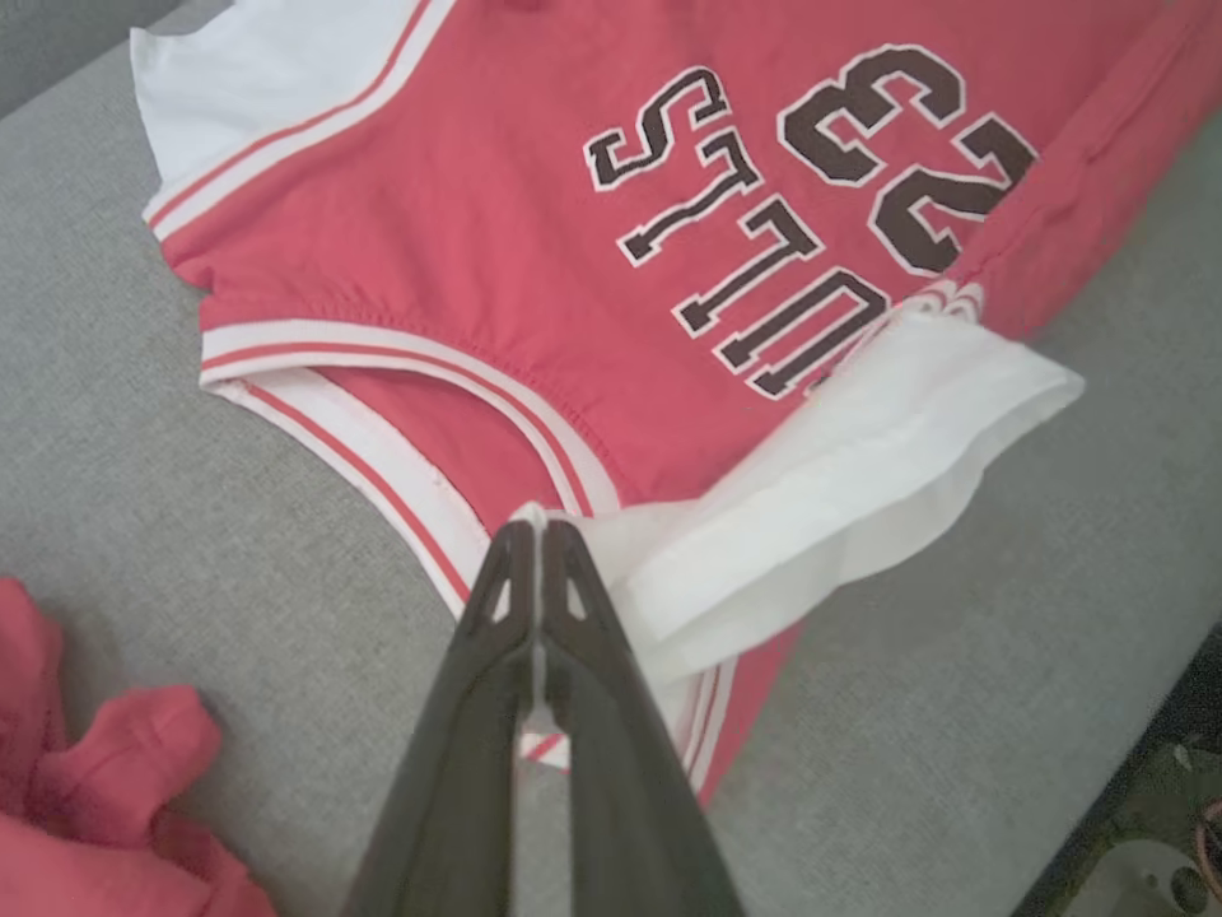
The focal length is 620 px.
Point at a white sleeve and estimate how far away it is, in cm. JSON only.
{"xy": [284, 59], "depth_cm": 24.8}
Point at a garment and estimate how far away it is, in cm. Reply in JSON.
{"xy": [550, 220], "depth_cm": 21.3}
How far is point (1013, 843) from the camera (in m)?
0.190
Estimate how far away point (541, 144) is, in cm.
22.1
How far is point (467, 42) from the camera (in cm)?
23.1
